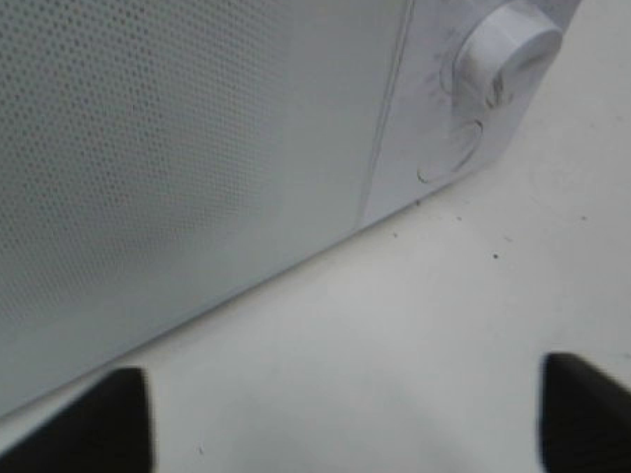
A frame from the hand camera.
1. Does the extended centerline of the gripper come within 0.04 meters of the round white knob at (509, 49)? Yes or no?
no
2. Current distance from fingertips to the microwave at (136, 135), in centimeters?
10.9
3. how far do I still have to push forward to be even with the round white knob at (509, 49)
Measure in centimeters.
14.4
